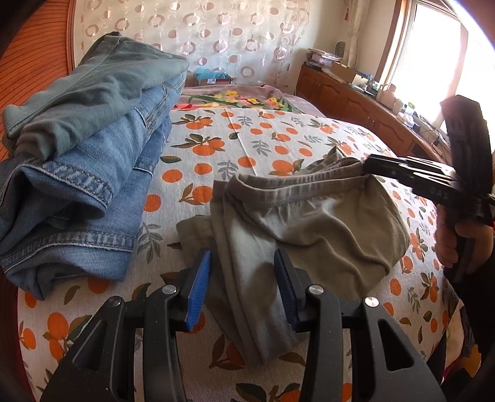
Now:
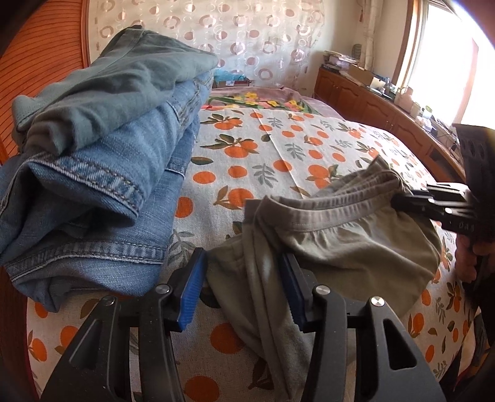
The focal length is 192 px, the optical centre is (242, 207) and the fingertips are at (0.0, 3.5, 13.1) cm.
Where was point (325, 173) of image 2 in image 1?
[289, 168]
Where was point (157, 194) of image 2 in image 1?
[127, 191]
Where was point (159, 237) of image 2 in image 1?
[128, 228]
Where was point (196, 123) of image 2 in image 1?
[167, 124]
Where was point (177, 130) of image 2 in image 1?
[144, 134]
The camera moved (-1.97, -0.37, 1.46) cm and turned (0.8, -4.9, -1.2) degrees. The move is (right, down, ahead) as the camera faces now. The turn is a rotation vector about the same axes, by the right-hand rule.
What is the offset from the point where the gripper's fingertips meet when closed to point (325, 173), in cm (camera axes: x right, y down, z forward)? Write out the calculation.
In image 1: (289, 168)
Lens distortion: too large to triangulate
Depth ≈ 20.9 cm
Right of the camera ≈ 9.7 cm
Down from the camera ≈ -3.9 cm
From the fingertips = (right, down, depth) - fingertips = (9.7, -3.9, 20.9) - (0.0, 3.5, 13.1) = (9.7, -7.4, 7.8) cm
Between the fingers? no
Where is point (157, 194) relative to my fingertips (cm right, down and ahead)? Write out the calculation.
In image 1: (127, 191)
Lens distortion: too large to triangulate
Depth ≈ 12.2 cm
Right of the camera ≈ -5.8 cm
Down from the camera ≈ -0.9 cm
From the fingertips = (right, down, depth) - fingertips = (-5.8, -0.9, 12.2) - (0.0, 3.5, 13.1) = (-5.8, -4.4, -0.9) cm
Between the fingers? no
